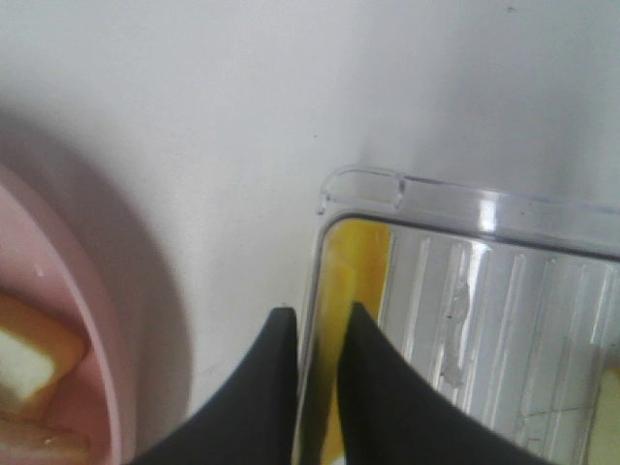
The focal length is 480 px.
Guess how far the yellow cheese square near (x=360, y=256) is from the lens. (in centimetres) 17.3 cm.
Left or right: which way must the jaws travel to line up with the yellow cheese square near (x=360, y=256)? Confirmed: right.
